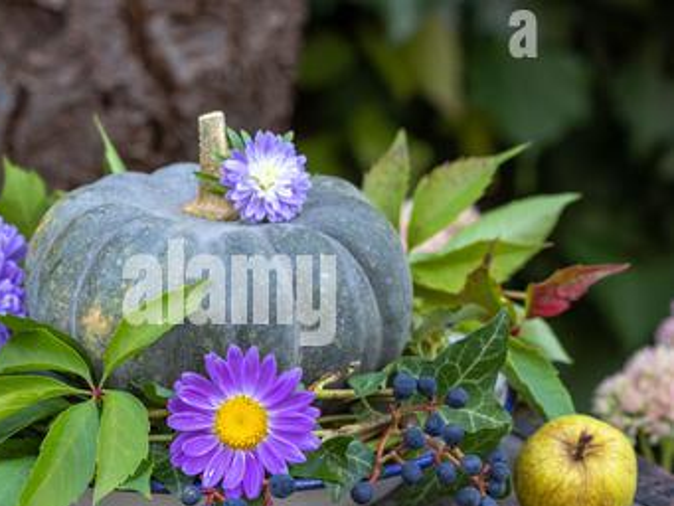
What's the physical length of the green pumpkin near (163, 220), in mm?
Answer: 177 mm
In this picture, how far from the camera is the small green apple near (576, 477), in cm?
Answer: 102.1 cm
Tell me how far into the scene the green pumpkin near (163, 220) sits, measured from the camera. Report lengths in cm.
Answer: 105.3 cm
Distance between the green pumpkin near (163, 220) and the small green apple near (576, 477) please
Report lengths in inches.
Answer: 8.7 in
